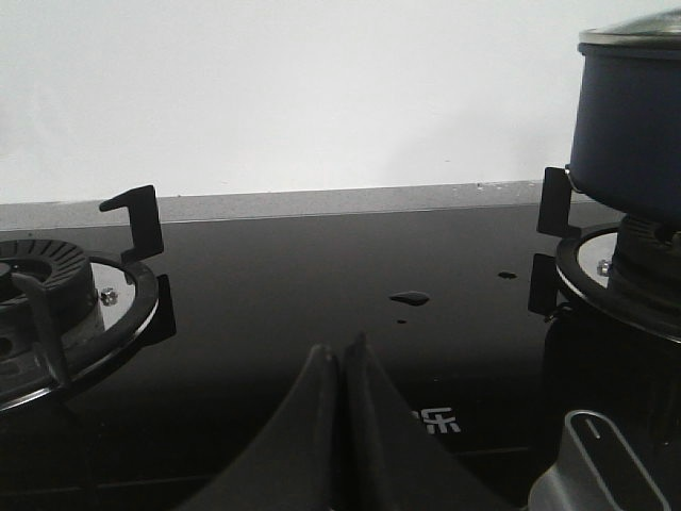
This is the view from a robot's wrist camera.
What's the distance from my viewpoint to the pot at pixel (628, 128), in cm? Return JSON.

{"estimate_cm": 27.2}

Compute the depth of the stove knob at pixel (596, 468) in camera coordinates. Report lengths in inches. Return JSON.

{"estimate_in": 6.1}

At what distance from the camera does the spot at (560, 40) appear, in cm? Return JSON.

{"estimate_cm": 51.5}

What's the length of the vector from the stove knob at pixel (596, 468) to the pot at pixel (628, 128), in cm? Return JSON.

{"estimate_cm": 18.4}

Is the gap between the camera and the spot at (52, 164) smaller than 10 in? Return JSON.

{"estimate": false}

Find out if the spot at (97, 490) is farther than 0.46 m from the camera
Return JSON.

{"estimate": false}

